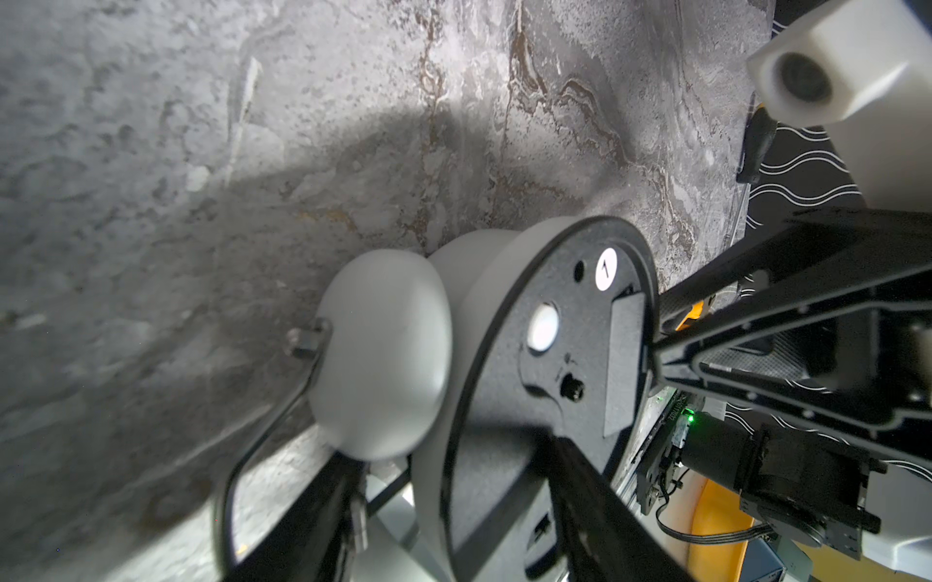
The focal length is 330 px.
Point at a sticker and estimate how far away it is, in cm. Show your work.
Position in the image: (607, 265)
Opposite edges: (602, 290), (610, 247)
Size in the image = √((610 - 602)² + (290 - 247)²) = 44 px
Physical size ≈ 1.3 cm
Distance from the camera = focal length · physical size / size in the image = 330 · 1.3 / 44 = 9.8 cm
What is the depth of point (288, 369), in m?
0.093
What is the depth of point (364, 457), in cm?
7.3
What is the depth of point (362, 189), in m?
0.098
